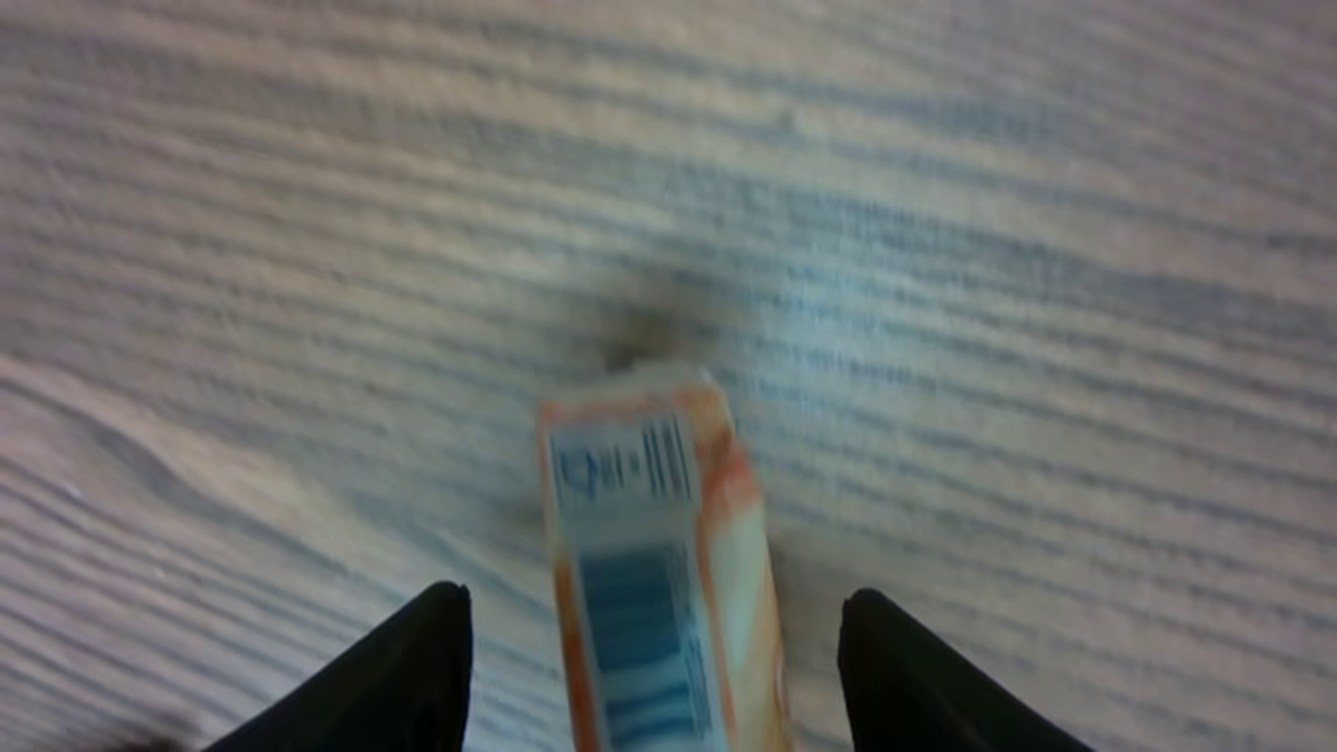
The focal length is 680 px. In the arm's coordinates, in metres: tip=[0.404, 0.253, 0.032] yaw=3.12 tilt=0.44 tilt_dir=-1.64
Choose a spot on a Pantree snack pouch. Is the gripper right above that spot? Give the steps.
Pantree snack pouch: pixel (652, 491)
Spot straight below the gripper: (661, 622)
Error right in the picture ≈ -0.001 m
Error up in the picture ≈ 0.021 m
Picture right, in the arm's axes = (cos(yaw), sin(yaw)) = (cos(3.12), sin(3.12)) = (-1.000, 0.022)
Picture up, in the arm's axes = (-sin(yaw), cos(yaw)) = (-0.022, -1.000)
Move = error right × picture right + error up × picture up = -0.001 × (-1.000, 0.022) + 0.021 × (-0.022, -1.000) = (0.001, -0.021) m
Target = tip + move = (0.404, 0.253) + (0.001, -0.021) = (0.405, 0.232) m
Distance to move = √(0.001² + (-0.021)²) = 0.021 m
Lined up (within 0.02 m)? 0.021 ≥ 0.02, so no
